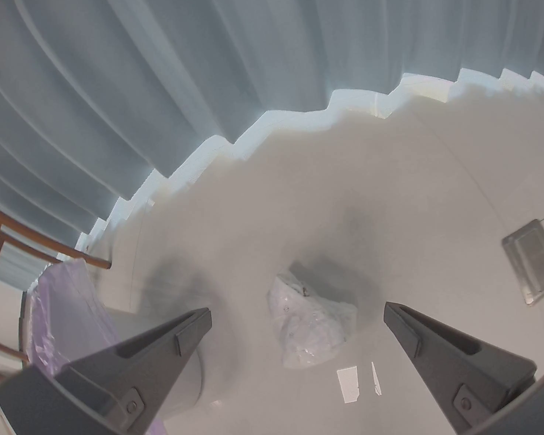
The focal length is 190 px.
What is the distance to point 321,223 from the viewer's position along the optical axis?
12.20 inches

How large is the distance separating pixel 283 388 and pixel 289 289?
0.154 meters

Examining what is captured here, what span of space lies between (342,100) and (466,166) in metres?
0.344

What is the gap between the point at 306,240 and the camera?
308 mm

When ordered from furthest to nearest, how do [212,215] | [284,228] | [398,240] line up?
1. [212,215]
2. [284,228]
3. [398,240]

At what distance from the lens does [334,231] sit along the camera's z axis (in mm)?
295

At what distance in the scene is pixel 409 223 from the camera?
0.247 m

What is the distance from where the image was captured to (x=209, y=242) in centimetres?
39.3

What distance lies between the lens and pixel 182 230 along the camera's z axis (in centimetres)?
44.5

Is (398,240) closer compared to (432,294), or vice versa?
(432,294)

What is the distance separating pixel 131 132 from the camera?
0.389 meters

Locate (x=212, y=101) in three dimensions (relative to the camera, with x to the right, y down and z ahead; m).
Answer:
(-0.135, -0.249, 0.374)

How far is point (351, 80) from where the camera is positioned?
1.229 feet

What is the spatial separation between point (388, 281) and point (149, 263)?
525mm

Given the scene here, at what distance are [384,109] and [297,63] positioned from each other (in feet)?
0.767

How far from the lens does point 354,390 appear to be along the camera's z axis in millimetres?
180

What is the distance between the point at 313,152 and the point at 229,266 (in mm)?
289

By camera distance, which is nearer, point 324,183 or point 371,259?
point 371,259

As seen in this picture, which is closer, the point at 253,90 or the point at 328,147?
the point at 328,147

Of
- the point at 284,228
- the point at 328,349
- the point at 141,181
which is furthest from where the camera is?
the point at 141,181

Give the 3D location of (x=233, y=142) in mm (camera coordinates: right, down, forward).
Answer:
(-100, -189, 471)

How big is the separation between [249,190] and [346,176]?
0.204 metres

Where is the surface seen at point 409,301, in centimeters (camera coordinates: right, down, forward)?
(18.2, 11.4, 20.2)
